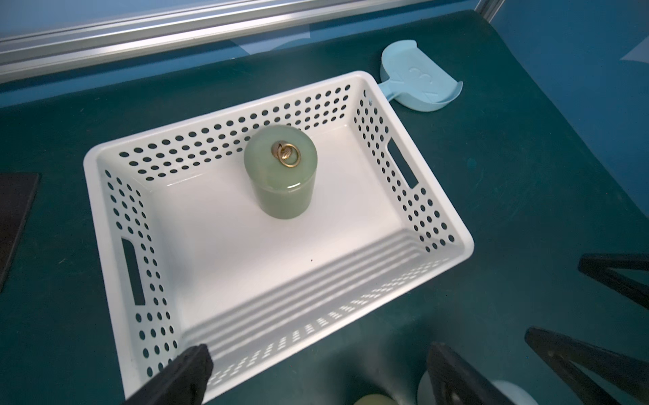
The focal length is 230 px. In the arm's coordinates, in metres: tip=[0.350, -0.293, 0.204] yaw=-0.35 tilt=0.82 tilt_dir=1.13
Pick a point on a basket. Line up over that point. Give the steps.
Basket: at (456, 227)
Where the gripper would land: (304, 322)
Gap right in the image ≈ 0.159 m
Gap up in the image ≈ 0.090 m
Image right, in the arm's axes = (cos(yaw), sin(yaw)) = (cos(-0.35), sin(-0.35)) = (0.939, -0.343)
Image up, in the arm's axes = (-sin(yaw), cos(yaw)) = (0.343, 0.939)
Move = gap right × image right + gap up × image up = 0.159 × (0.939, -0.343) + 0.090 × (0.343, 0.939) = (0.180, 0.030) m
Target = tip + move = (0.350, -0.293) + (0.180, 0.030) = (0.530, -0.263) m
Distance to move = √(0.180² + 0.030²) = 0.182 m
Lined up before the move (within 0.02 m)? 0.182 ≥ 0.02, so no
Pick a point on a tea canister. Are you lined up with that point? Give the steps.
Tea canister: at (281, 171)
Where the gripper would land: (304, 322)
Gap right in the image ≈ -0.030 m
Gap up in the image ≈ 0.135 m
Image right, in the arm's axes = (cos(yaw), sin(yaw)) = (cos(-0.35), sin(-0.35)) = (0.939, -0.343)
Image up, in the arm's axes = (-sin(yaw), cos(yaw)) = (0.343, 0.939)
Move = gap right × image right + gap up × image up = -0.030 × (0.939, -0.343) + 0.135 × (0.343, 0.939) = (0.018, 0.137) m
Target = tip + move = (0.350, -0.293) + (0.018, 0.137) = (0.368, -0.156) m
Distance to move = √(0.018² + 0.137²) = 0.138 m
Lined up (within 0.02 m)? 0.138 ≥ 0.02, so no
